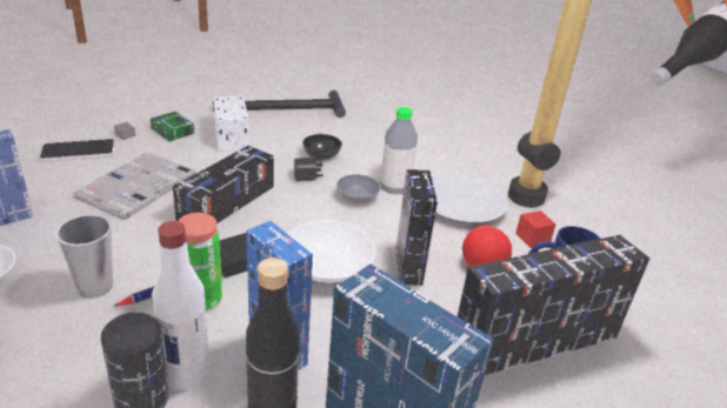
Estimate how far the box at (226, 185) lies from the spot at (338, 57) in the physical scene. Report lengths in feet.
2.9
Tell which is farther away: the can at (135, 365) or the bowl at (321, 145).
bowl
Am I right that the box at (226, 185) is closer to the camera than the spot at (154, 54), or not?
Yes
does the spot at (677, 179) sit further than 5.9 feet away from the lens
No
